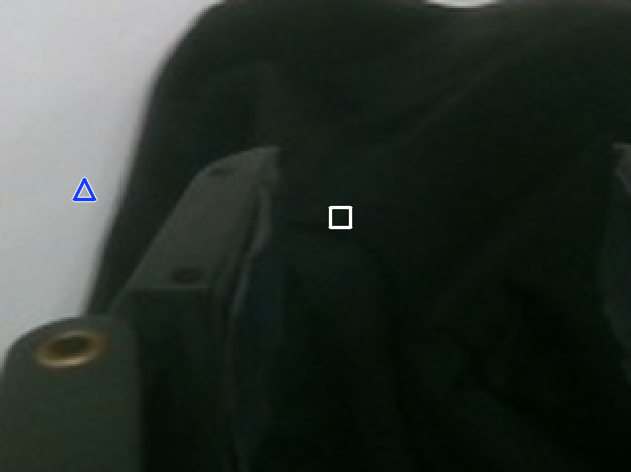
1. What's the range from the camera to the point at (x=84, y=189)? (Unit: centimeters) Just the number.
21.7
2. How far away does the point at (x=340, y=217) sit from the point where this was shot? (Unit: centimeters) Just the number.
20.6
